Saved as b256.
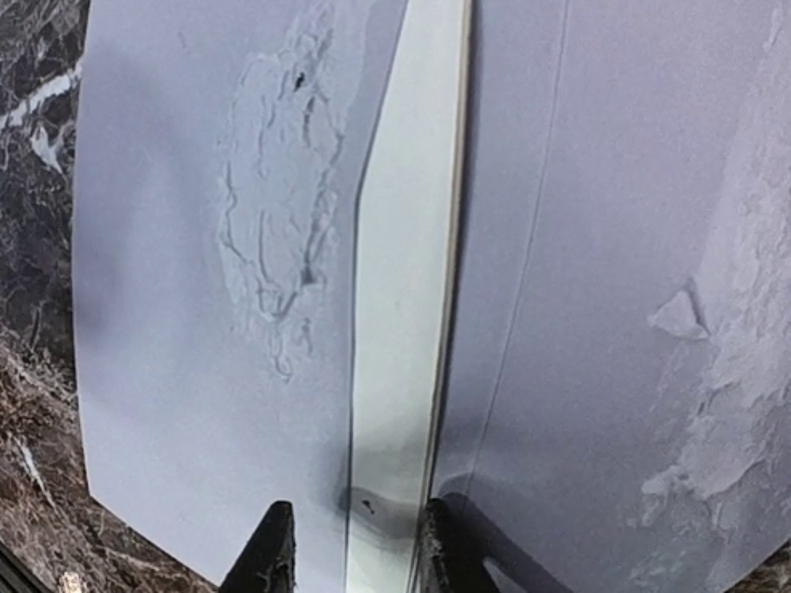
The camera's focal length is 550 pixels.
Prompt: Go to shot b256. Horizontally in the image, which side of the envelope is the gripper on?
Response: right

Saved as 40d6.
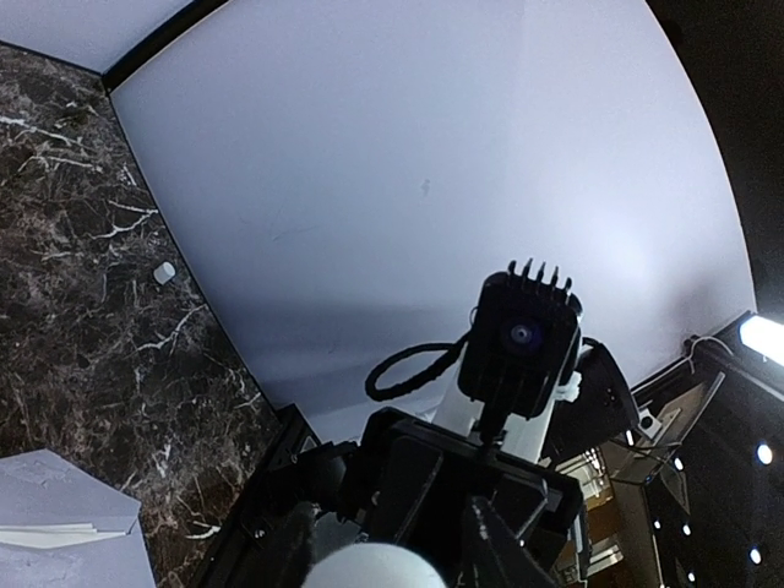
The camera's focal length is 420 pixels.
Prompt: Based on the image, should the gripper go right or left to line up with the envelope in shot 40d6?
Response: left

